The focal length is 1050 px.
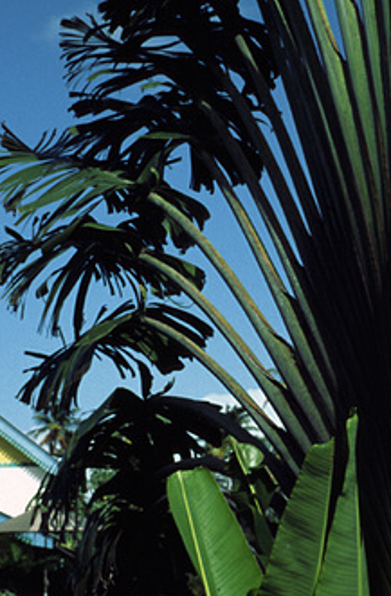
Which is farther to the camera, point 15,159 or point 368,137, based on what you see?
point 15,159

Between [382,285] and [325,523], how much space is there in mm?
907

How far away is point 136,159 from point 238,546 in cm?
354

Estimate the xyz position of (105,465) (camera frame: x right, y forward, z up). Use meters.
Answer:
(-0.60, 7.00, -1.12)

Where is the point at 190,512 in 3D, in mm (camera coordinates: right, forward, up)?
(-23, 4297, -875)

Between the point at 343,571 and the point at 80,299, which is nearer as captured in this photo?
the point at 343,571

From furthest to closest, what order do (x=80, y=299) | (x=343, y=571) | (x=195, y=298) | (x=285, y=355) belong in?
(x=80, y=299)
(x=195, y=298)
(x=285, y=355)
(x=343, y=571)

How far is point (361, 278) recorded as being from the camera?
4.18 meters

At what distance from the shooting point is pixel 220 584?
4.17m

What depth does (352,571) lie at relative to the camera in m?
3.74

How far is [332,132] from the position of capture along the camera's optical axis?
172 inches

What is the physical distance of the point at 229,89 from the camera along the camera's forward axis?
5888mm

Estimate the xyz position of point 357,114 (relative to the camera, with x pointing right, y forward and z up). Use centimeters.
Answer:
(65, 422, 74)

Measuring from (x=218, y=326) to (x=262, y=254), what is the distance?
452mm

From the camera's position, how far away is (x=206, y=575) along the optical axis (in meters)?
4.17

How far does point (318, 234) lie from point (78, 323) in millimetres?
2983

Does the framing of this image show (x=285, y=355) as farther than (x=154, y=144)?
No

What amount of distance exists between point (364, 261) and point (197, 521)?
4.08ft

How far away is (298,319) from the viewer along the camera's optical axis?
4.89 metres

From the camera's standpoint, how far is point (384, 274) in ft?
13.1

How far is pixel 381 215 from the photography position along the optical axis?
4.07m

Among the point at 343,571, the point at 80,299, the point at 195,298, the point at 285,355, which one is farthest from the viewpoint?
the point at 80,299

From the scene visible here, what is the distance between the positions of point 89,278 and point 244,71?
1.75m
